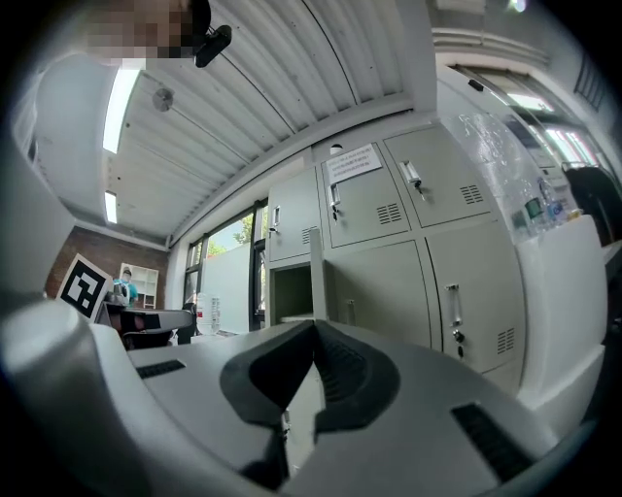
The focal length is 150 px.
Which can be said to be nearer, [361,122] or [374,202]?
[374,202]

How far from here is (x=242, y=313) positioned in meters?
1.761

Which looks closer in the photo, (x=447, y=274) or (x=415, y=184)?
(x=447, y=274)

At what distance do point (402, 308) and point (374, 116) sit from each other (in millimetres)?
1601

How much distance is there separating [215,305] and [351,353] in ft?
5.349

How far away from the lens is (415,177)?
0.406m

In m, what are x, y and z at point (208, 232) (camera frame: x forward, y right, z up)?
(2.749, -2.231, 0.336)

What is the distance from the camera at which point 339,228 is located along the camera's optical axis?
502mm

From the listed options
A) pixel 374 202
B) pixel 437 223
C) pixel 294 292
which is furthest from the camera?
pixel 294 292

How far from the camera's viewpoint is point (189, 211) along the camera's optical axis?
2.366 metres

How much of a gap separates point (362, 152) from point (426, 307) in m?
0.602

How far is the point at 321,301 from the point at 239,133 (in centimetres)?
187.3

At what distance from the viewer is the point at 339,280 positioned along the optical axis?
1.492ft

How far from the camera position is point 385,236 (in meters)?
0.422

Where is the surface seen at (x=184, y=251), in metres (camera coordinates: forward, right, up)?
(3.020, -3.255, -0.095)

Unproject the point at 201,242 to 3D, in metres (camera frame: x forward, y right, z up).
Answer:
(2.889, -2.539, 0.136)

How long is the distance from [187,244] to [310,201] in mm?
4100

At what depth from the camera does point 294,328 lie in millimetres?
92

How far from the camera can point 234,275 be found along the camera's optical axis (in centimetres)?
200.3

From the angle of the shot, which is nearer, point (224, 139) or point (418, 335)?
point (418, 335)

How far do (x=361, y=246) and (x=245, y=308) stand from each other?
6.037 ft

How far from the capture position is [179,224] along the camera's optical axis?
2729 millimetres

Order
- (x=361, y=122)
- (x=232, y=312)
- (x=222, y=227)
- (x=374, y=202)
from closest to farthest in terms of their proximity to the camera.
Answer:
1. (x=374, y=202)
2. (x=361, y=122)
3. (x=232, y=312)
4. (x=222, y=227)
